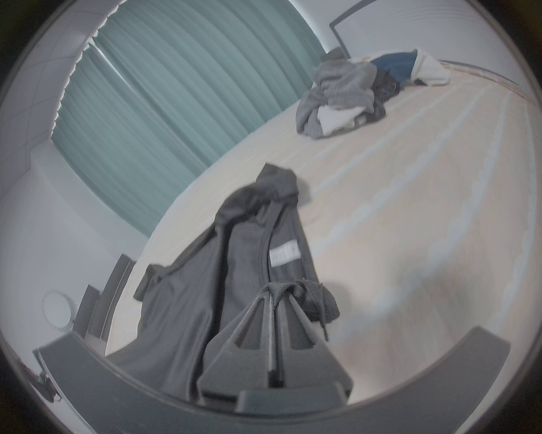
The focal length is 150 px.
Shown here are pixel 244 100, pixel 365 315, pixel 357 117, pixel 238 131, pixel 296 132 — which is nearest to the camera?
pixel 365 315

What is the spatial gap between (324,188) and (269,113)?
141.5 cm

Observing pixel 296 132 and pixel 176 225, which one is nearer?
pixel 296 132

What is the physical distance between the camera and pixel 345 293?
0.324ft

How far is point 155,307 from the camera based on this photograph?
0.795 ft

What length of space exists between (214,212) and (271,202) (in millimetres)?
211

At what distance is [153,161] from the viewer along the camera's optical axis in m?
1.320

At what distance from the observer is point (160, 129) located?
1.125m

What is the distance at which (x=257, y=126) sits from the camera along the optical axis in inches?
50.80

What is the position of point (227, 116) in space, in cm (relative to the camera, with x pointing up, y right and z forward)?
(95.7, -41.0, 119.0)

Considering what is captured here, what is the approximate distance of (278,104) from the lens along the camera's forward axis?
1.177m

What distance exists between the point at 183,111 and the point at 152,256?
1338 mm

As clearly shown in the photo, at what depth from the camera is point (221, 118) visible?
3.905 ft

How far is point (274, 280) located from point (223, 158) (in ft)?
3.444

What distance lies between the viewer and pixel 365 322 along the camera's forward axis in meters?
0.077

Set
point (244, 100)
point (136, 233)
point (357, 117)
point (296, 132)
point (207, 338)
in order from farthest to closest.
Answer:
1. point (136, 233)
2. point (244, 100)
3. point (296, 132)
4. point (357, 117)
5. point (207, 338)

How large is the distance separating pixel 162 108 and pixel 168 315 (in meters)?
1.710

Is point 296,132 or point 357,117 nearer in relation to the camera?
point 357,117

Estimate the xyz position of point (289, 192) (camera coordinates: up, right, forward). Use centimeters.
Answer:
(2.9, 2.2, 16.8)

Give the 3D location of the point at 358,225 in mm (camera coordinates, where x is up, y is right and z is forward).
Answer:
(-8, 84, 127)

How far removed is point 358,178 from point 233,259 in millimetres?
199

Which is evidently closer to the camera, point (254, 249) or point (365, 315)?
point (365, 315)

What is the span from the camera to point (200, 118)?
3.799ft
